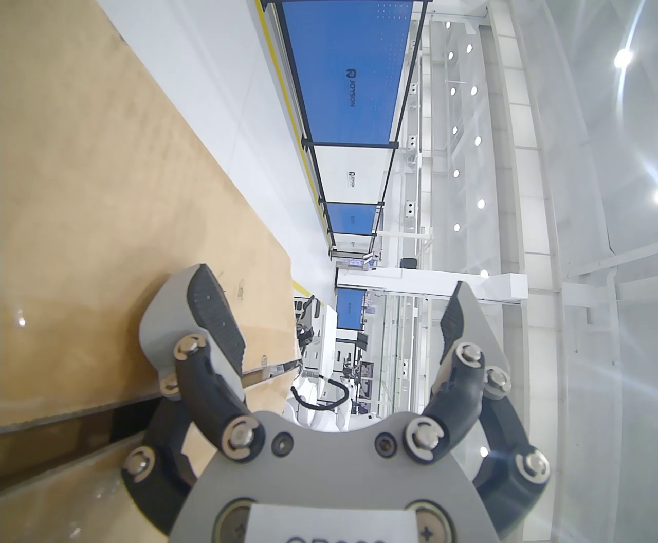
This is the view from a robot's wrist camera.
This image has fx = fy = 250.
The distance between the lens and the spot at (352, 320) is six hundred ninety-eight centimetres.
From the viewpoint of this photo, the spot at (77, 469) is six centimetres away.
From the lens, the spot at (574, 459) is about four hundred nineteen centimetres away.
